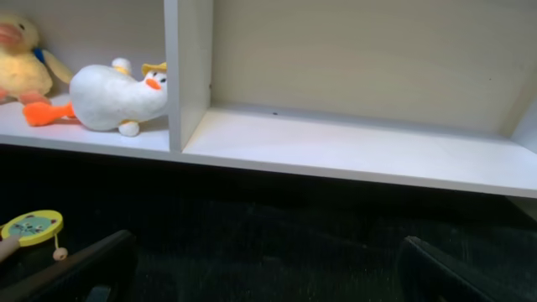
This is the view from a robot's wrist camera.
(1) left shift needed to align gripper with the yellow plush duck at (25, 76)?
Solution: Yes
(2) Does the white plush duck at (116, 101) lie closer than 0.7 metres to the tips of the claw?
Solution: Yes
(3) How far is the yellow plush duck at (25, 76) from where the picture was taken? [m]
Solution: Around 0.349 metres
